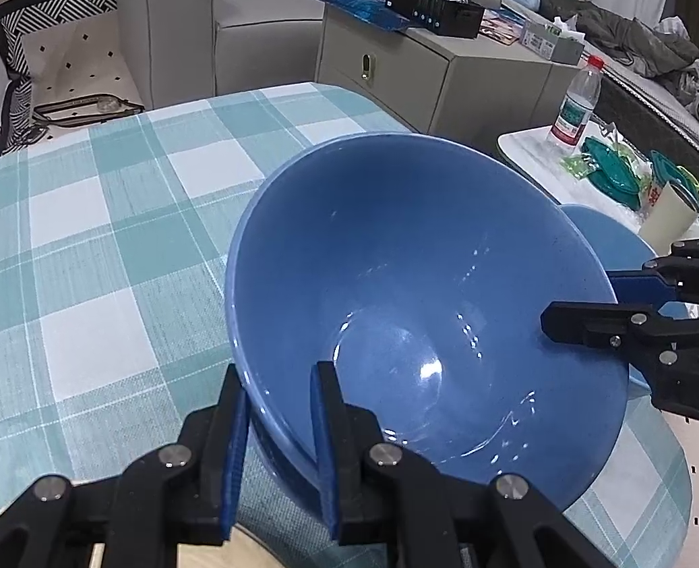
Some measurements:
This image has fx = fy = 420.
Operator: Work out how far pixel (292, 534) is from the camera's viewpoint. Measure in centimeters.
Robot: 19.9
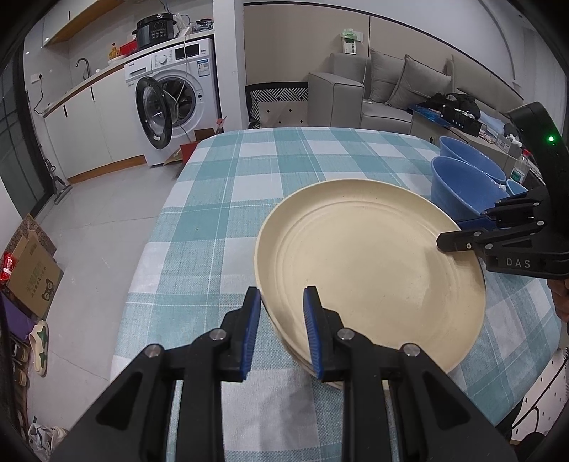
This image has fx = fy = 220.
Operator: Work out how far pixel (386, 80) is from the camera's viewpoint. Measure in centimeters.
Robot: 121.1
